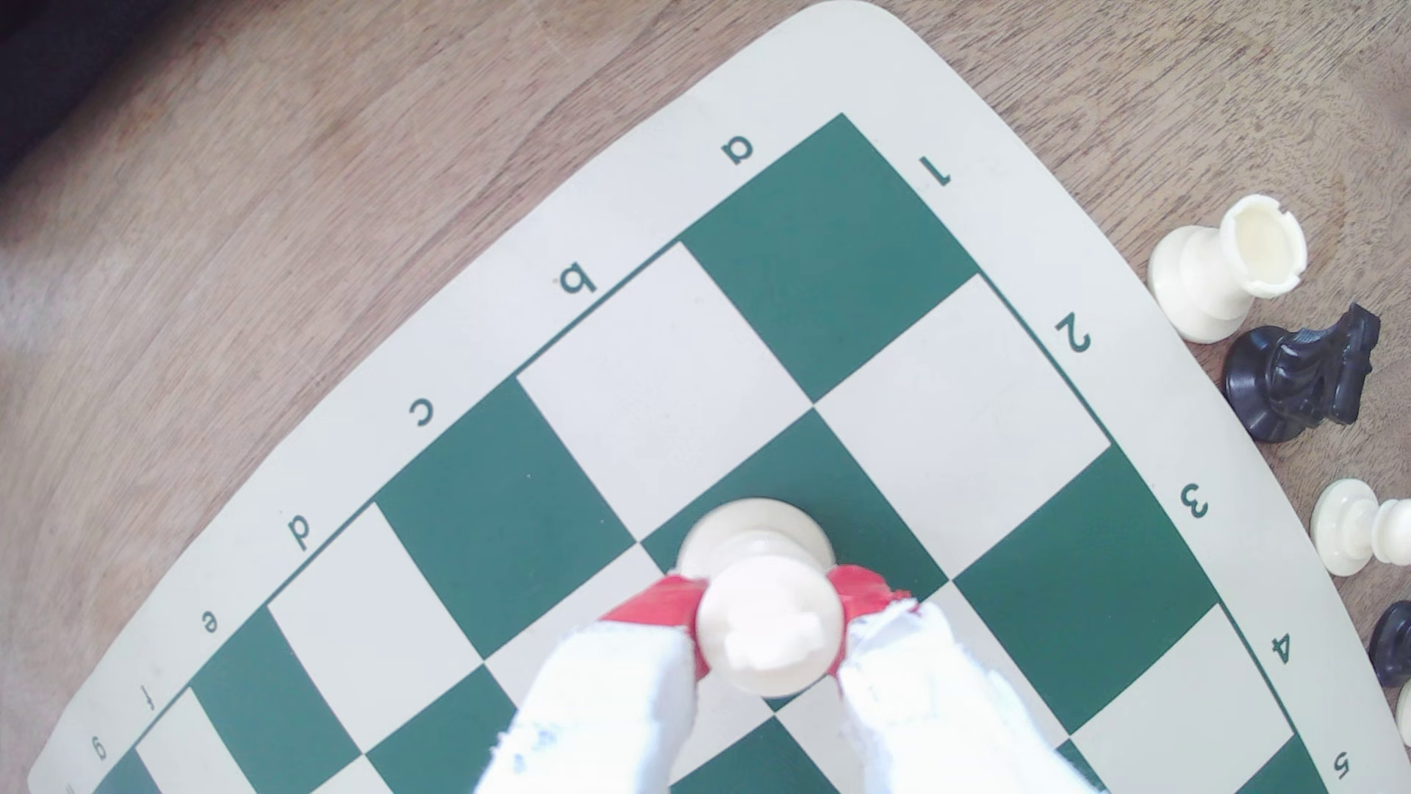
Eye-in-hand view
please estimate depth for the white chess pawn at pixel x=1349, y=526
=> Its depth is about 13.1 centimeters.
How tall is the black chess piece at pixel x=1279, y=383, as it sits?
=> Its top is 3.8 centimeters up.
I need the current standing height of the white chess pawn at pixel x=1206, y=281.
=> I'd say 3.3 centimeters.
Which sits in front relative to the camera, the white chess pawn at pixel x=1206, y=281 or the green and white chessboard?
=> The white chess pawn is in front.
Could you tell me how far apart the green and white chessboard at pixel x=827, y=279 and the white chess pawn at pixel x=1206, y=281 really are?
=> Somewhere around 6.6 centimeters.
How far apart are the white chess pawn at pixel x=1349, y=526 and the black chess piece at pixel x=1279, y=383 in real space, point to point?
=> Best guess: 3.5 centimeters.
